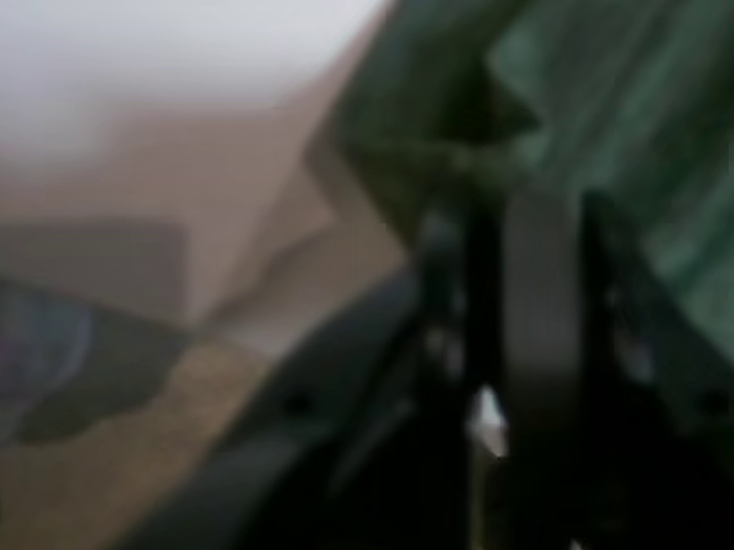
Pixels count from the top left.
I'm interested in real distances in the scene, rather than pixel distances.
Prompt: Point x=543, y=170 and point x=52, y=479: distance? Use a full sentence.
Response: The actual distance between point x=543, y=170 and point x=52, y=479 is close to 92.1 cm.

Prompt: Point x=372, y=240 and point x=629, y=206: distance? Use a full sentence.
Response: The actual distance between point x=372, y=240 and point x=629, y=206 is close to 4.1 cm.

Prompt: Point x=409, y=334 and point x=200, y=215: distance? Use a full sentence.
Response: The actual distance between point x=409, y=334 and point x=200, y=215 is close to 7.4 cm.

